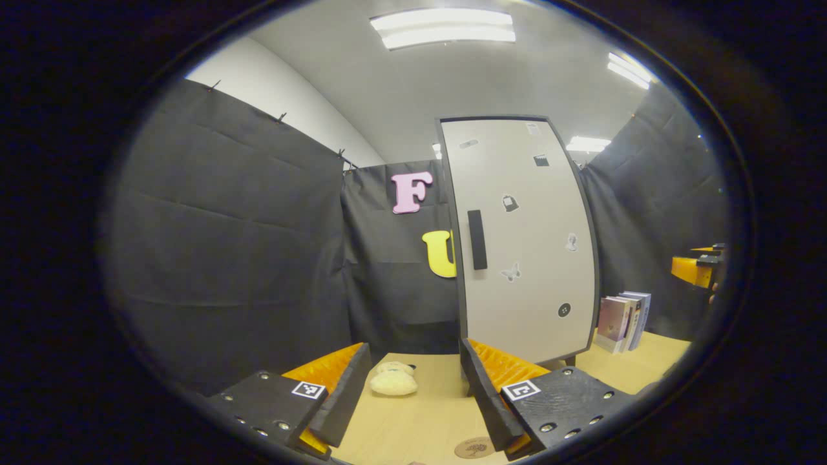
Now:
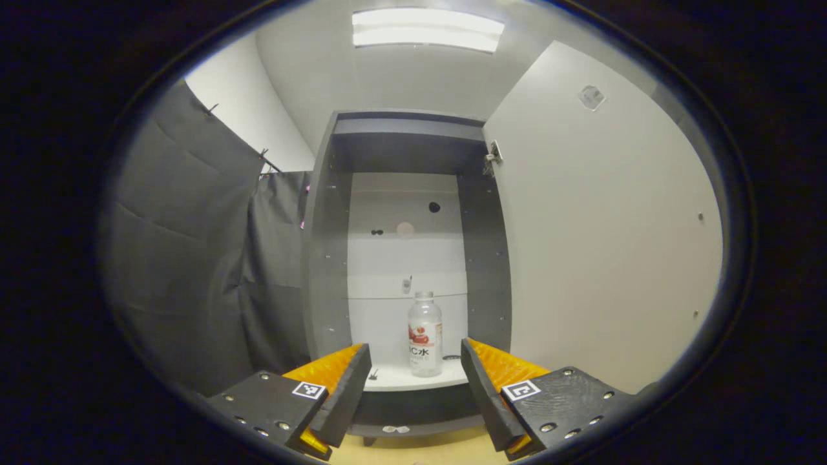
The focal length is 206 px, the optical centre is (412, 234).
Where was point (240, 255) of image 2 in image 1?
[341, 241]
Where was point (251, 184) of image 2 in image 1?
[338, 180]
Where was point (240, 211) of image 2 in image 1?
[334, 204]
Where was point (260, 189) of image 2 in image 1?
[348, 184]
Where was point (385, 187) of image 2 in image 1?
hidden
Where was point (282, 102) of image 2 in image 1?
[335, 106]
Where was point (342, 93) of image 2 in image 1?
[392, 92]
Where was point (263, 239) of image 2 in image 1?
[361, 226]
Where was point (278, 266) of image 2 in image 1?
[379, 247]
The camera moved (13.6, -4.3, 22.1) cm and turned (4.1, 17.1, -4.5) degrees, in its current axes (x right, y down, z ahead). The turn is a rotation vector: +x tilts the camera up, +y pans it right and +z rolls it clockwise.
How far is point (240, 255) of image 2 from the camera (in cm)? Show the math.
Same point in image 1: (341, 241)
Lens distortion: too large to triangulate
Estimated depth ≈ 86.2 cm
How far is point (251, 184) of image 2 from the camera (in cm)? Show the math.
Same point in image 1: (338, 180)
Lens distortion: too large to triangulate
Estimated depth ≈ 101.4 cm
